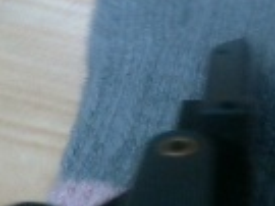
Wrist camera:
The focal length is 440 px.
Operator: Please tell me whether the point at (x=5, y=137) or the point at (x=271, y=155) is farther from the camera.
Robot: The point at (x=5, y=137).
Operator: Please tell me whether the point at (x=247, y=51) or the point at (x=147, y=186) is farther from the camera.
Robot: The point at (x=247, y=51).
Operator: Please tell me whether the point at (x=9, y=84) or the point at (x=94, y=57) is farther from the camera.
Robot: The point at (x=9, y=84).
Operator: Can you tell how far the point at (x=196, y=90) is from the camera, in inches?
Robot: Approximately 3.9 inches.
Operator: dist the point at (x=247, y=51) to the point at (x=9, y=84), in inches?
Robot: Approximately 3.1 inches.
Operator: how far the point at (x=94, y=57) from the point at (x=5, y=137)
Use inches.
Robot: Approximately 1.5 inches.
